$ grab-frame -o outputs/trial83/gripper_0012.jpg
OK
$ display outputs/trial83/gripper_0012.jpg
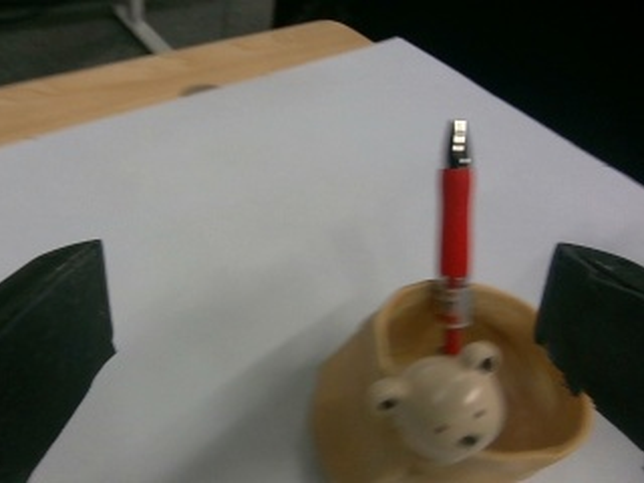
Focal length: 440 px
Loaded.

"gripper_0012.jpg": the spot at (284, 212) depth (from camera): 28.5 centimeters
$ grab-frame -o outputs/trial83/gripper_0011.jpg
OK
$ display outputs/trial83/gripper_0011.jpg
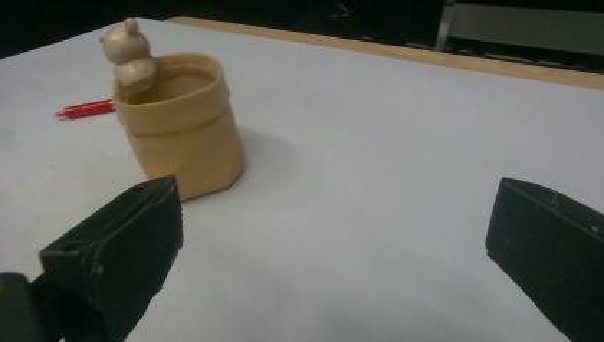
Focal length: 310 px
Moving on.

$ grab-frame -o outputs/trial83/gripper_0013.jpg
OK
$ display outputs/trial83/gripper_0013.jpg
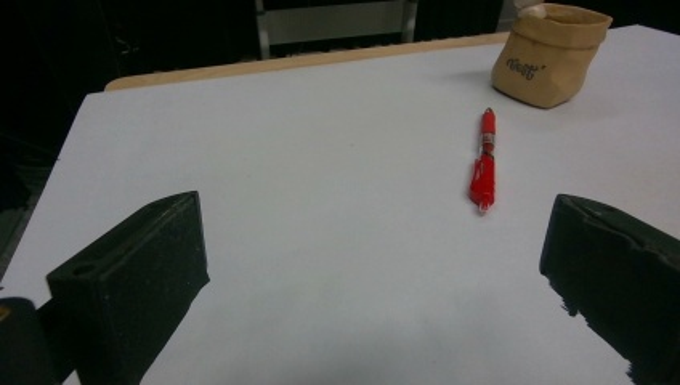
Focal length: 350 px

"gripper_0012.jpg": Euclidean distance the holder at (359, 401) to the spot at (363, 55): 39.7 centimeters
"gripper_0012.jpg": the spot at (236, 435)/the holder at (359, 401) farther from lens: the spot at (236, 435)
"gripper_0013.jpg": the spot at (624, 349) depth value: 6.8 centimeters
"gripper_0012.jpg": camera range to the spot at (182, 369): 20.1 centimeters
